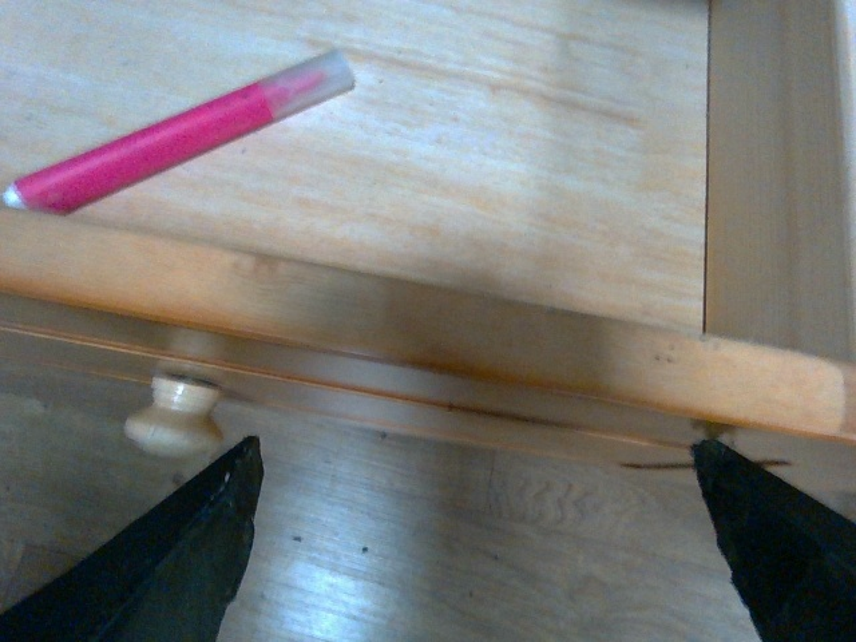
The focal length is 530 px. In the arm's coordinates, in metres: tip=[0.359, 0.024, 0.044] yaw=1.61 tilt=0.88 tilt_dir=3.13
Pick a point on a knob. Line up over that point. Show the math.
Knob: at (175, 412)
Going straight down, the gripper lands at: (407, 506)
Offset right in the picture: about -0.073 m
Offset up in the picture: about 0.013 m
Picture right, in the arm's axes = (cos(yaw), sin(yaw)) = (cos(1.61), sin(1.61)) = (-0.039, 0.999)
Picture up, in the arm's axes = (-sin(yaw), cos(yaw)) = (-0.999, -0.039)
Move = offset right * picture right + offset up * picture up = -0.073 * (-0.039, 0.999) + 0.013 * (-0.999, -0.039) = (-0.010, -0.073) m
New position = tip + move = (0.359, 0.024) + (-0.010, -0.073) = (0.349, -0.049) m
Length of the move = sqrt((-0.010)^2 + (-0.073)^2) = 0.074 m
Lined up to begin with (within 0.02 m)? 0.074 >= 0.02, so no
